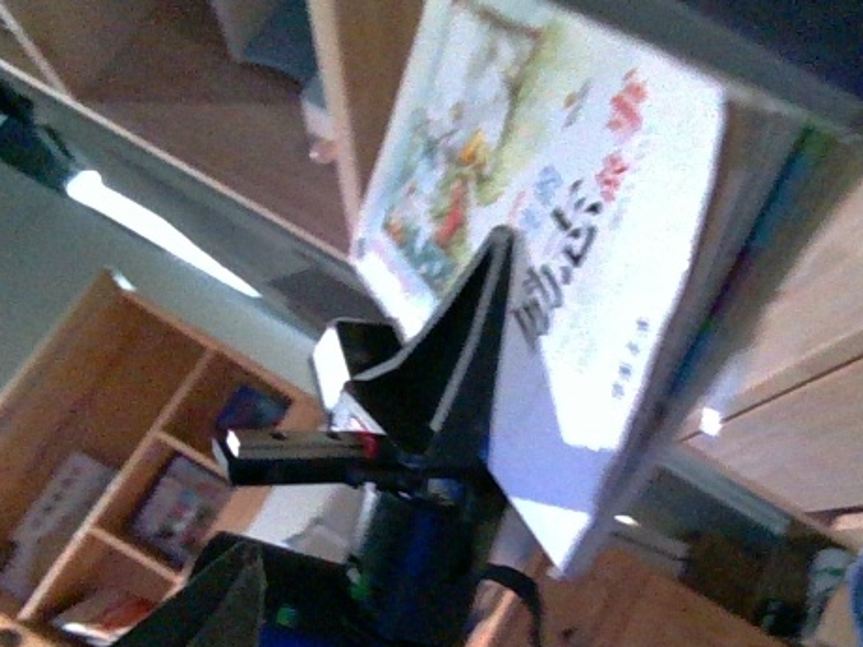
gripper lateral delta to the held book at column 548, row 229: right 0.5 in
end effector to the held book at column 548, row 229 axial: 6.9 in
